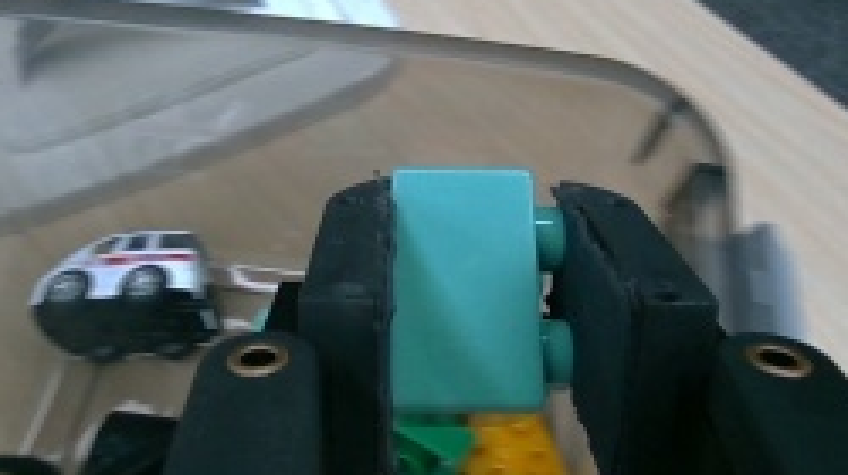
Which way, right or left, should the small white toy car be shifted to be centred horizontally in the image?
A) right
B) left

A

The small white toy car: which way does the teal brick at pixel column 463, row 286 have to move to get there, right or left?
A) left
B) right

A

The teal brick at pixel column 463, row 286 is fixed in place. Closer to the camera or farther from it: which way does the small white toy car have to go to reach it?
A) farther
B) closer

B

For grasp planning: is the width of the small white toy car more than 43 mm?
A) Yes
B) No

A

